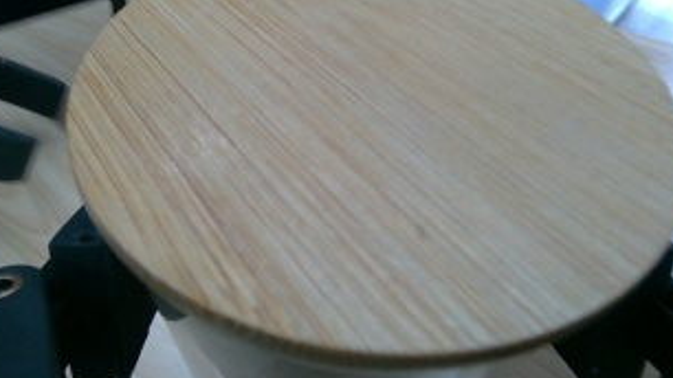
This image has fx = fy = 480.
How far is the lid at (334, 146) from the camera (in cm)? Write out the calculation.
Real span ≈ 9.3 cm
Endpoints: (84, 61), (659, 257)
Apparent span = √((659 − 84)² + (257 − 61)²) = 607 px
Depth = focal length × real span ÷ apparent span = 480 × 9.3 ÷ 607 = 7.4 cm
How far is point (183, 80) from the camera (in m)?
0.08
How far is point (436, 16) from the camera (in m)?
0.10
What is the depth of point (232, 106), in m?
0.08
